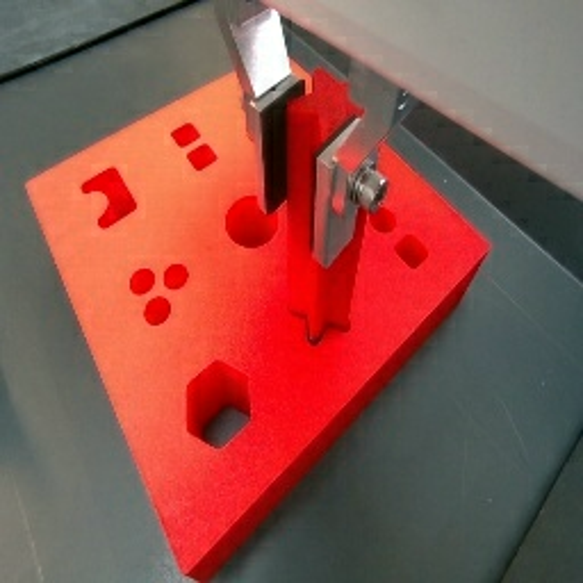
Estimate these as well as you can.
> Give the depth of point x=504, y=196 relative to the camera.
30.7 cm
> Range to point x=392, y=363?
21.1 cm
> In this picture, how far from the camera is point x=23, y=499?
20.4 cm
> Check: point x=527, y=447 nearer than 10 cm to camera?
No
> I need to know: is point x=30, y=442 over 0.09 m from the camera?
Yes
